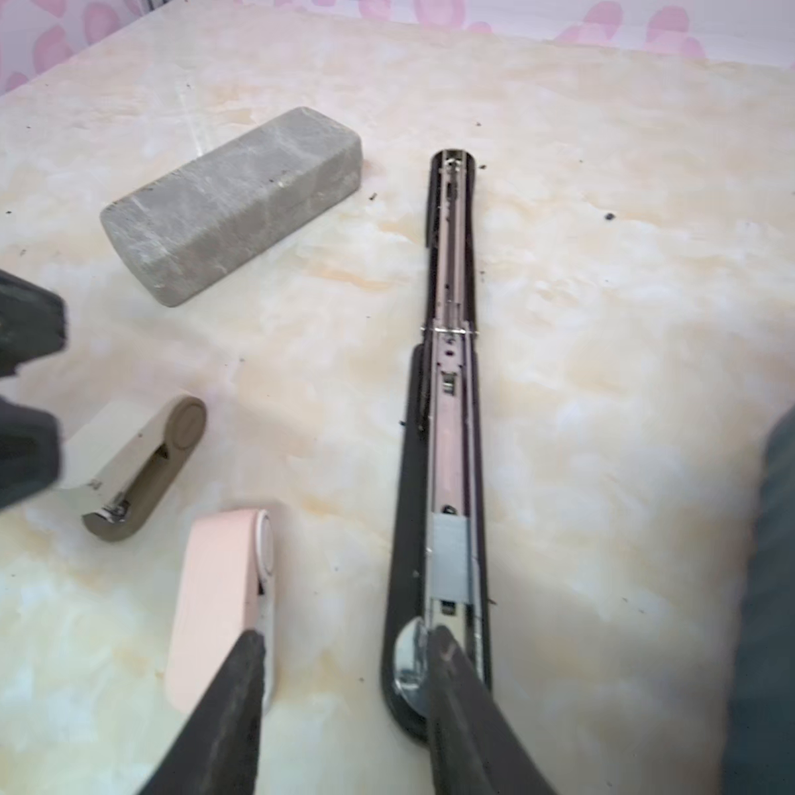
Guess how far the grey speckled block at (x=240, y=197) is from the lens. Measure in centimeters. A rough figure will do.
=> Estimated at 26 centimeters.
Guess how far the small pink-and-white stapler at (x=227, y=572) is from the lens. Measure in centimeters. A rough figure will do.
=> Estimated at 14 centimeters.
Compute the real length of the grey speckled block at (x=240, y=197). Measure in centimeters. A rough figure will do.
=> Roughly 16 centimeters.
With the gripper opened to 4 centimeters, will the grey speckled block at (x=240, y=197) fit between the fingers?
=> No.
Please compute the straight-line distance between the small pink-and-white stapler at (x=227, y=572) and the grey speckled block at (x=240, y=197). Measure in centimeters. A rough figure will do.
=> Roughly 20 centimeters in a straight line.
